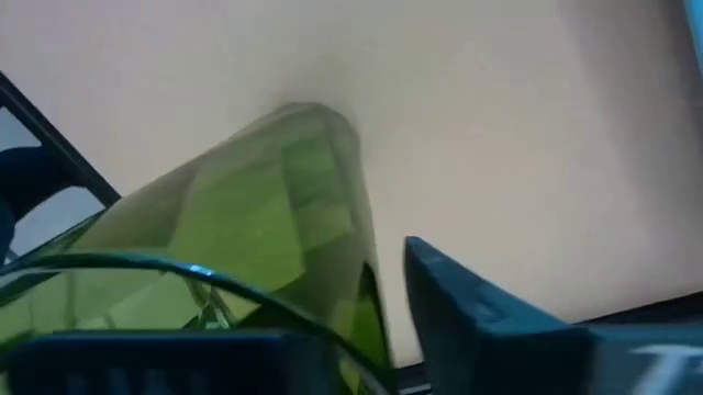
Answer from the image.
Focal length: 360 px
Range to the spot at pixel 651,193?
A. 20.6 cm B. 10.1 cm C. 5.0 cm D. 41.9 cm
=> A.
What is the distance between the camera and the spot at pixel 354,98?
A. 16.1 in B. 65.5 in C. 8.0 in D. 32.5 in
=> C.
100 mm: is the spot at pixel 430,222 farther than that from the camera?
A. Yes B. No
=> A.
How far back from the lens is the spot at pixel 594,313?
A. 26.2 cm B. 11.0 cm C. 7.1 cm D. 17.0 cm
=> A.
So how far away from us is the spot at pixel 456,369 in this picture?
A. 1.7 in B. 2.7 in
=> B.
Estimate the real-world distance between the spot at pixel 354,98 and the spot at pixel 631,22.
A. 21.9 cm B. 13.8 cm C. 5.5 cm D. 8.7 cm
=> B.
